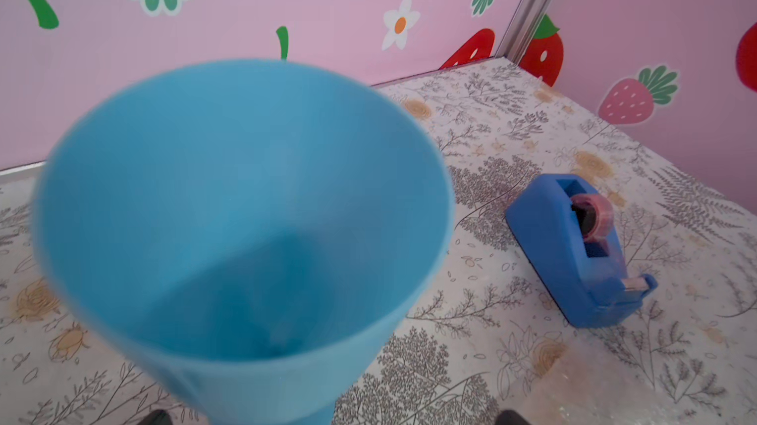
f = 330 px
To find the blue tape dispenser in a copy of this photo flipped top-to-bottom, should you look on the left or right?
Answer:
Right.
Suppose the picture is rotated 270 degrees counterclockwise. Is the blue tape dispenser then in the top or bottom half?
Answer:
Bottom.
